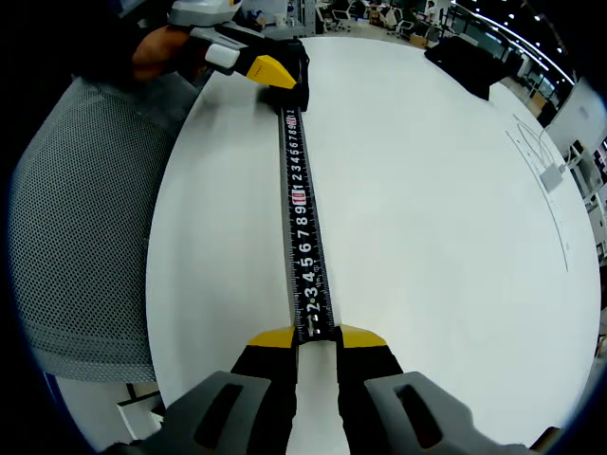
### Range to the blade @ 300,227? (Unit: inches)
6 in.

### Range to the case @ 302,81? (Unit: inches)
7 in.

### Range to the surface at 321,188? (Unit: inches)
7 in.

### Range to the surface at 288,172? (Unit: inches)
6 in.

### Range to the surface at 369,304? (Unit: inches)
5 in.

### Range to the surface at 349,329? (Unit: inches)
4 in.

